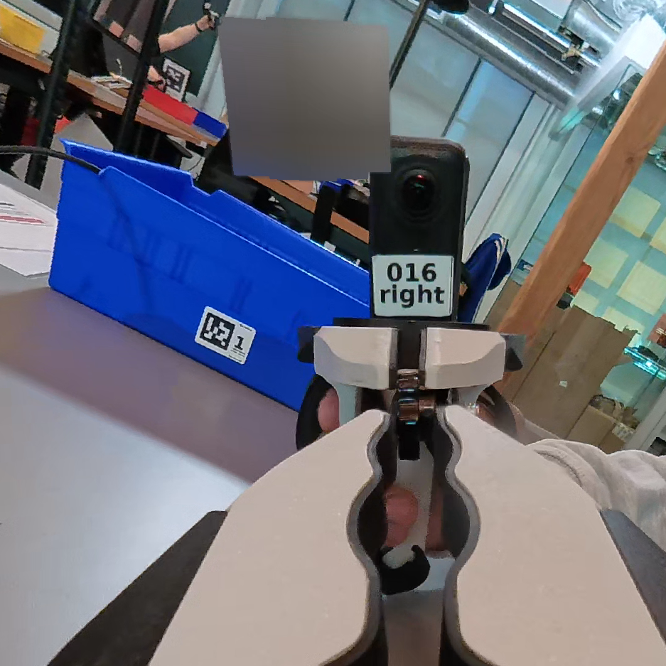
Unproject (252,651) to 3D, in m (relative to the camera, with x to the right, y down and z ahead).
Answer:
(-0.010, 0.040, 0.067)

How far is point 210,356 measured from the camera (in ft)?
1.530

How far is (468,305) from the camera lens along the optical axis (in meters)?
2.139

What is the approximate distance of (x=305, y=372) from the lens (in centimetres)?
45.2

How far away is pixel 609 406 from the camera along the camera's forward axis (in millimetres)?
4526

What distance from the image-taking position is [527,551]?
7.7 cm

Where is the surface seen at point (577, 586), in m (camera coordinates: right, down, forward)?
(0.034, 0.035, 0.070)

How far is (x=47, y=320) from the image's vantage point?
425 millimetres

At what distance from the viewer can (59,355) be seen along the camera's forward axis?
0.383m

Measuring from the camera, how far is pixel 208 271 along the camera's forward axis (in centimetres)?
44.8

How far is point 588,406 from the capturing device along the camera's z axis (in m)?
4.402
